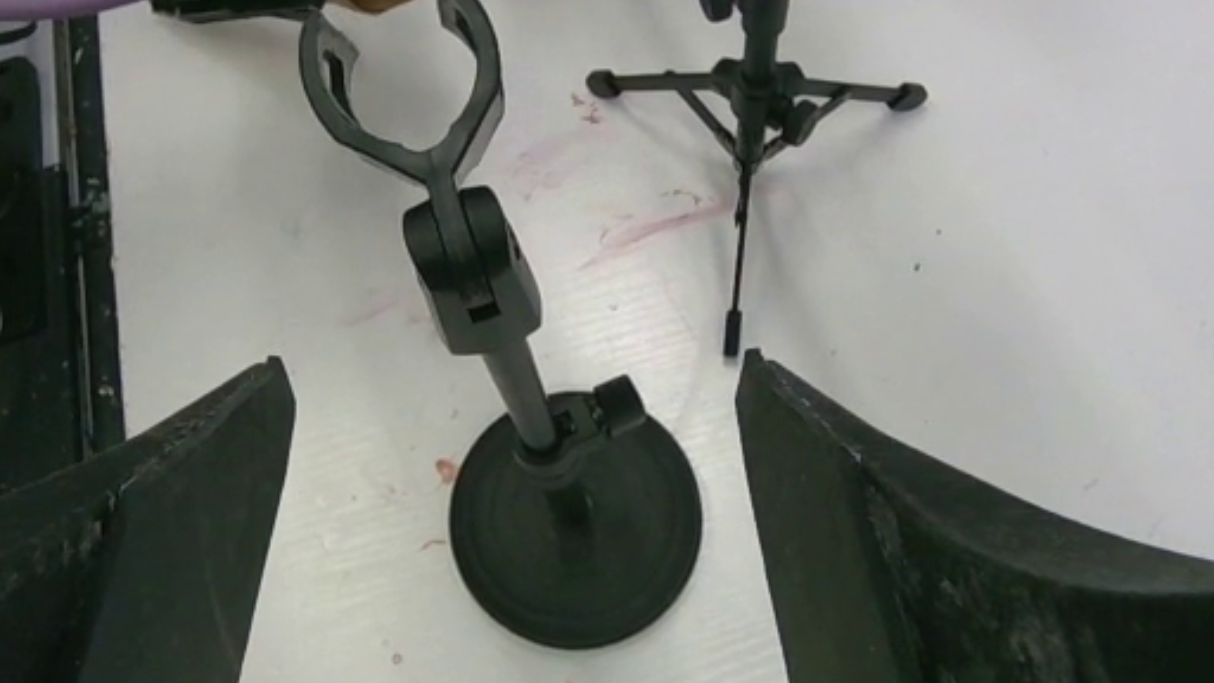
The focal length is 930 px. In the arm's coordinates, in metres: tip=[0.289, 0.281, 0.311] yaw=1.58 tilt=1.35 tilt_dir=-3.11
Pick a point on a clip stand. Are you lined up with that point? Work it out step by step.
Clip stand: pixel (605, 518)
Spot straight below the gripper: (606, 608)
Gap right in the picture ≈ 0.001 m
Gap up in the picture ≈ 0.039 m
Picture right, in the arm's axes = (cos(yaw), sin(yaw)) = (cos(1.58), sin(1.58)) = (-0.009, 1.000)
Picture up, in the arm's axes = (-sin(yaw), cos(yaw)) = (-1.000, -0.009)
Move = gap right × picture right + gap up × picture up = 0.001 × (-0.009, 1.000) + 0.039 × (-1.000, -0.009) = (-0.039, 0.001) m
New position = tip + move = (0.289, 0.281) + (-0.039, 0.001) = (0.250, 0.282) m
Length of the move = √((-0.039)² + 0.001²) = 0.039 m
Lined up (within 0.02 m)? 0.039 ≥ 0.02, so no
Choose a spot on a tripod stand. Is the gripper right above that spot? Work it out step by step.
Tripod stand: pixel (769, 96)
Spot straight below the gripper: (606, 608)
Gap right in the picture ≈ 0.084 m
Gap up in the picture ≈ 0.205 m
Picture right, in the arm's axes = (cos(yaw), sin(yaw)) = (cos(1.58), sin(1.58)) = (-0.009, 1.000)
Picture up, in the arm's axes = (-sin(yaw), cos(yaw)) = (-1.000, -0.009)
Move = gap right × picture right + gap up × picture up = 0.084 × (-0.009, 1.000) + 0.205 × (-1.000, -0.009) = (-0.206, 0.082) m
New position = tip + move = (0.289, 0.281) + (-0.206, 0.082) = (0.083, 0.363) m
Length of the move = √((-0.206)² + 0.082²) = 0.222 m
Lined up (within 0.02 m)? 0.222 ≥ 0.02, so no
